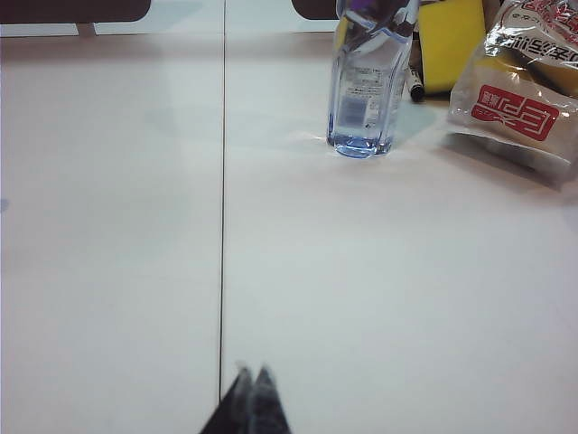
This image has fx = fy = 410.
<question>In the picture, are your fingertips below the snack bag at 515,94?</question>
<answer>Yes.</answer>
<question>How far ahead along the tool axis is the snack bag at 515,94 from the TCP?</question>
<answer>I'd say 10.4in.</answer>
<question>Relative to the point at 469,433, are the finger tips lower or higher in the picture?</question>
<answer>In the picture, the finger tips appear higher than the point at 469,433.</answer>
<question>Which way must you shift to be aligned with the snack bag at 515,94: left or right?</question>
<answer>Right.</answer>
